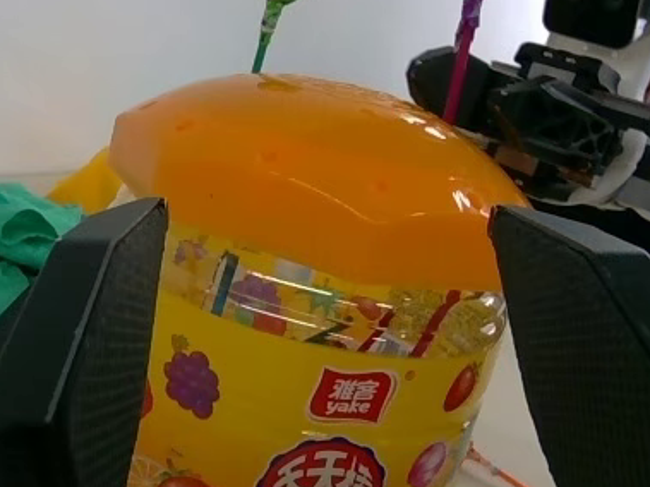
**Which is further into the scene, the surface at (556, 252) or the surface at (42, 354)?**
The farther one is the surface at (556, 252).

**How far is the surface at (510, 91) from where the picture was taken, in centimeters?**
Approximately 23.5cm.

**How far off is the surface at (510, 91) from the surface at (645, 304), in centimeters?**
Roughly 17.8cm in a straight line.

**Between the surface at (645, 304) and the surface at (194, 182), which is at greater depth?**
I'd go with the surface at (194, 182).

